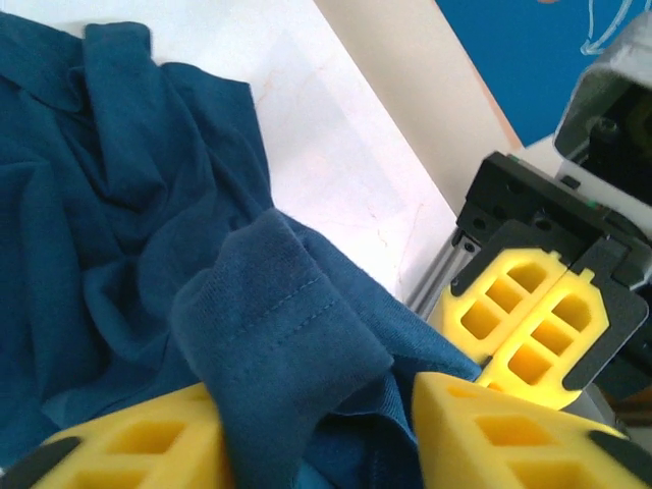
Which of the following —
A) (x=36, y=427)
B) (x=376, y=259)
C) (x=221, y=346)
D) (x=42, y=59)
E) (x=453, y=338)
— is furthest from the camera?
(x=376, y=259)

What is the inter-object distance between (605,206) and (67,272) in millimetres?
296

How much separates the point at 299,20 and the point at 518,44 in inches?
12.38

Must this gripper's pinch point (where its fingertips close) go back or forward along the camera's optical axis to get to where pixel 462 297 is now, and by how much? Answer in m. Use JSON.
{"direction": "forward", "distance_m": 0.044}

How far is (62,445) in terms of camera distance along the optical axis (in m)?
0.062

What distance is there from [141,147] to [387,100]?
496mm

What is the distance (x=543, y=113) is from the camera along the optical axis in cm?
58.9

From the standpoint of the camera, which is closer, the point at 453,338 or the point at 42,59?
the point at 453,338

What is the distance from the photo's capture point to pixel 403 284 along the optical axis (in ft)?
1.735

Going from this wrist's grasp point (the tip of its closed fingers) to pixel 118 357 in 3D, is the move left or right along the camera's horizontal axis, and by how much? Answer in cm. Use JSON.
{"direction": "left", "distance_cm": 14.1}

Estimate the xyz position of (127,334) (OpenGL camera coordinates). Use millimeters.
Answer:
(-134, -61, -268)

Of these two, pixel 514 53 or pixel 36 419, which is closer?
pixel 36 419

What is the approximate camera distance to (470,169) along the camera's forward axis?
69.0 cm

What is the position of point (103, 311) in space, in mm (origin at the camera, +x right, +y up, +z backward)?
(-147, -44, -262)

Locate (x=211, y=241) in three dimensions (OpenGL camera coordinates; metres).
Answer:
(-0.101, 0.002, -0.352)

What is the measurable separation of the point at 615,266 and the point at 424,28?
59.8 cm

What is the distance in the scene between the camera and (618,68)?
10.0cm

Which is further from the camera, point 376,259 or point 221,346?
point 376,259

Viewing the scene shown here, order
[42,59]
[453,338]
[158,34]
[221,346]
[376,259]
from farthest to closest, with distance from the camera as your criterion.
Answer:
[376,259] → [158,34] → [42,59] → [453,338] → [221,346]

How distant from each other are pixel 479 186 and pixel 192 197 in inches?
9.98

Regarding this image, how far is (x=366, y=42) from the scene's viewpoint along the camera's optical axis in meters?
0.679

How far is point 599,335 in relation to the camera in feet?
0.408

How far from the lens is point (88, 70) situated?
0.306 meters

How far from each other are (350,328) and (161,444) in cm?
4.0

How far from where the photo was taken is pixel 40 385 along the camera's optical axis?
0.239m

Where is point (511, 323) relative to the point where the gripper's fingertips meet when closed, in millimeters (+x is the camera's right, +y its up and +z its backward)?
(59, 9, -38)

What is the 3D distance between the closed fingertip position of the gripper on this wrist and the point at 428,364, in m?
0.025
